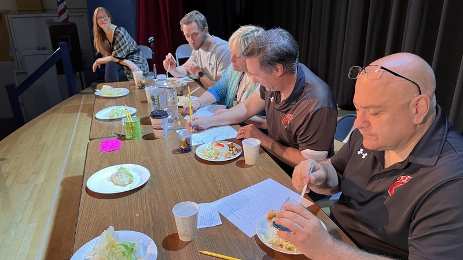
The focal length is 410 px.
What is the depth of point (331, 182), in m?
1.270
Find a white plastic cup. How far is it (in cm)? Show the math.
Position in the image: (186, 220)
Endpoints: (185, 201), (187, 241)
Span in pixels = sqrt((187 - 185)^2 + (241 - 201)^2) = 40 px
Actual span ≈ 10.1 cm
Depth = focal length * actual span / span in pixels = 410 * 10.1 / 40 = 103.5 cm
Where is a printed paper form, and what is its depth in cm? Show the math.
Position in the image: (255, 204)
Endpoints: (223, 214), (293, 191)
Span in pixels = sqrt((293 - 223)^2 + (214 - 191)^2) = 74 px
Actual span ≈ 21.3 cm
Depth = focal length * actual span / span in pixels = 410 * 21.3 / 74 = 118.0 cm
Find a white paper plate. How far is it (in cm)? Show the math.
Position in the image: (272, 234)
Endpoints: (256, 226), (301, 253)
Span in pixels = sqrt((301 - 256)^2 + (253 - 226)^2) = 52 px
Actual span ≈ 13.8 cm
Depth = focal length * actual span / span in pixels = 410 * 13.8 / 52 = 108.8 cm
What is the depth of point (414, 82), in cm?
98.8
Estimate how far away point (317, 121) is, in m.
1.481
